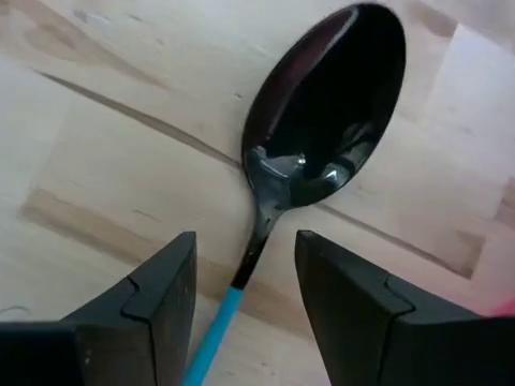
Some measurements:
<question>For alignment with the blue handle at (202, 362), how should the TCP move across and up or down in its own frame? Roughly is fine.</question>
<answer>Getting the TCP in line with the blue handle at (202, 362) takes 2 cm to the left and 4 cm down.</answer>
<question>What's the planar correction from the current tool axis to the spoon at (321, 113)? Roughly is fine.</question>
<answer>The end effector points straight at the spoon at (321, 113) after shifting 2 cm to the right and 4 cm up.</answer>
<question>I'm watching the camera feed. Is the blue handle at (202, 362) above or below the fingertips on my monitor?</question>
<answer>The blue handle at (202, 362) appears below the fingertips in the image.</answer>
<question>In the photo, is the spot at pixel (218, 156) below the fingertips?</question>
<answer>No.</answer>
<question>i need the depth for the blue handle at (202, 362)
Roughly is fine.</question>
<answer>Looking through the camera, the blue handle at (202, 362) is about 12 cm away.</answer>
